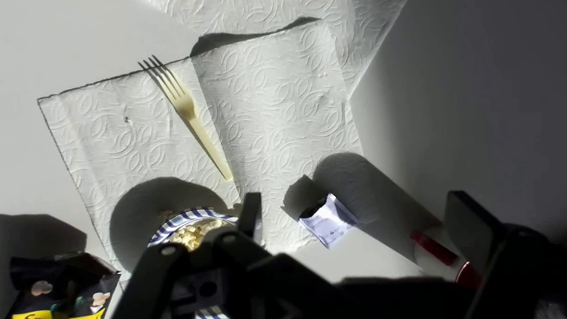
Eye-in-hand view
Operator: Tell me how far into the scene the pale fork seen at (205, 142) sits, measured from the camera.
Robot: about 17.0 inches
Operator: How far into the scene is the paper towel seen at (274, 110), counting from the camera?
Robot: about 17.2 inches
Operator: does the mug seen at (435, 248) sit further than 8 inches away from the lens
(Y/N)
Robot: Y
